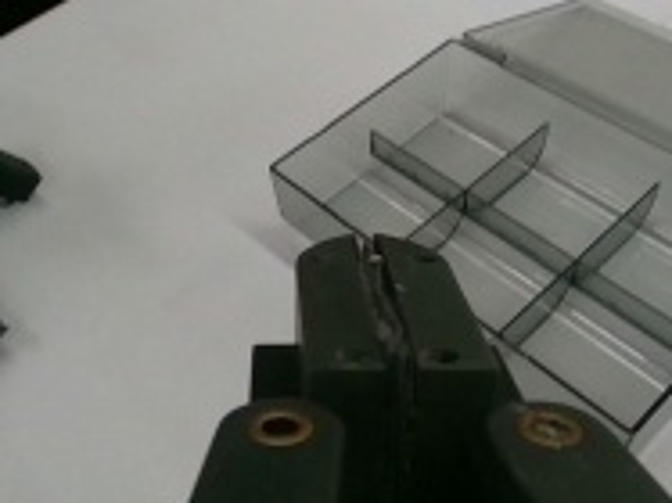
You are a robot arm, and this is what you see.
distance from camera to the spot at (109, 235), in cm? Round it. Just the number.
39
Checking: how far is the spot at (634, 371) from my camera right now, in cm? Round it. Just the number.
32
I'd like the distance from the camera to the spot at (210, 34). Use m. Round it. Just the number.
0.49
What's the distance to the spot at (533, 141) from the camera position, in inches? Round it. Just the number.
15
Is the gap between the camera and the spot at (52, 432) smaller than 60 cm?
yep
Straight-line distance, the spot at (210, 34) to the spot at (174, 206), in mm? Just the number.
146
